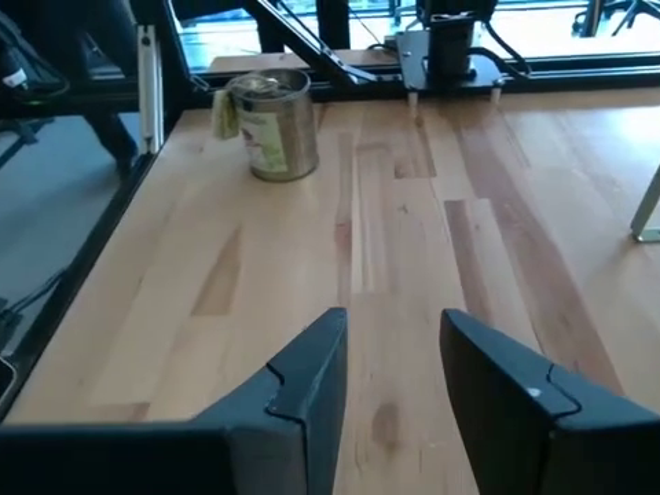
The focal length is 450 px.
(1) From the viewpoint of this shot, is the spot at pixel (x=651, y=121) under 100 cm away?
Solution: yep
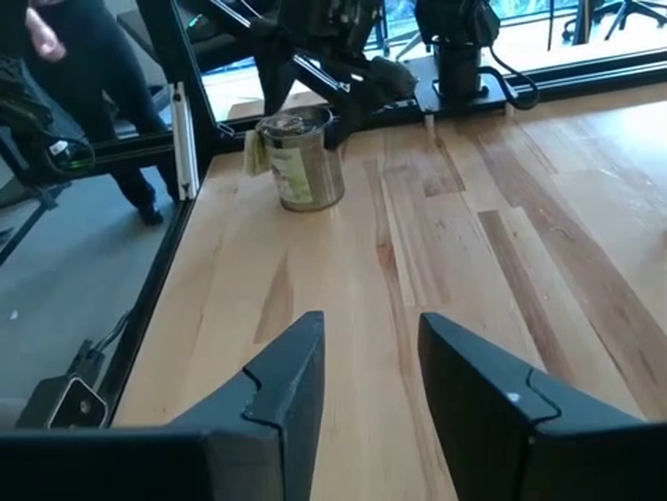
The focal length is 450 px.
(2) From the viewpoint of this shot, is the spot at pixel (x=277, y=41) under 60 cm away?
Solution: yep
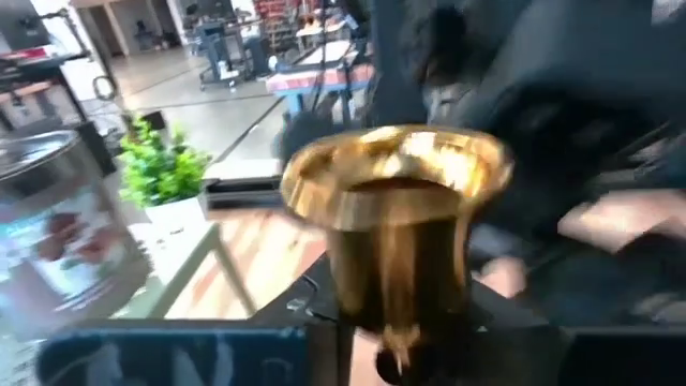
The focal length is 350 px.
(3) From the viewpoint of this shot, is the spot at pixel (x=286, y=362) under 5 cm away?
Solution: yep
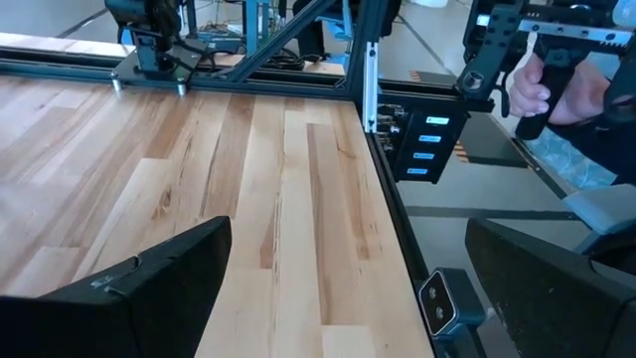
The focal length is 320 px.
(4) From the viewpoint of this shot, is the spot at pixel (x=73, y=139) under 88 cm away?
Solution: yep
